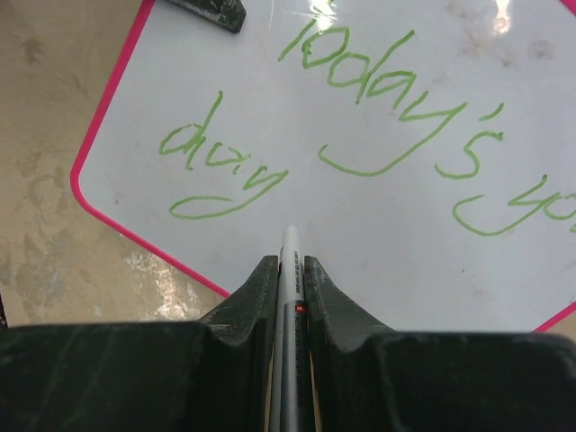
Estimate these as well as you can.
| depth reading for point (490, 127) | 21.0 cm |
| measured depth of point (220, 42) | 20.2 cm |
| sensor-to-point (468, 148) distance | 21.4 cm |
| point (178, 236) z distance from camera | 25.3 cm |
| depth at point (451, 70) | 20.2 cm |
